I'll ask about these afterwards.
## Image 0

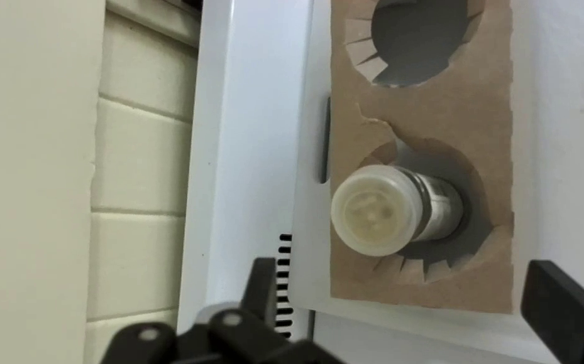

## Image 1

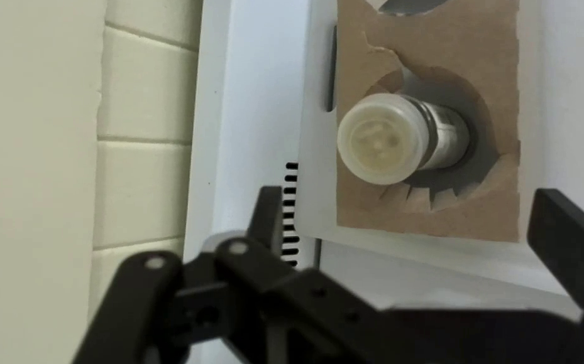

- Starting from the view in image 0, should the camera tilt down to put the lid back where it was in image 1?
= yes
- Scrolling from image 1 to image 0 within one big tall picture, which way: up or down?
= up
